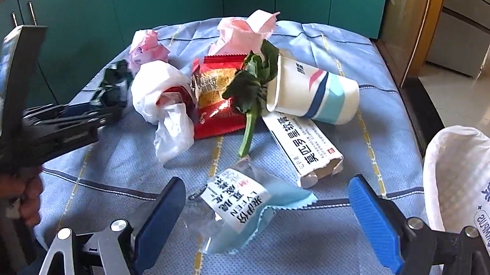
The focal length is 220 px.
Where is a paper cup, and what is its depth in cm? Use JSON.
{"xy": [307, 91], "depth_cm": 19.4}
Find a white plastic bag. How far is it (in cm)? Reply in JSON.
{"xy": [161, 91], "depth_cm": 19.7}
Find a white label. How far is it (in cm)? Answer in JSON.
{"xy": [236, 197], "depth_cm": 12.7}
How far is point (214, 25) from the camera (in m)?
0.449
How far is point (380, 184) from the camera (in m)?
0.187
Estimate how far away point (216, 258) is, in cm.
13.9
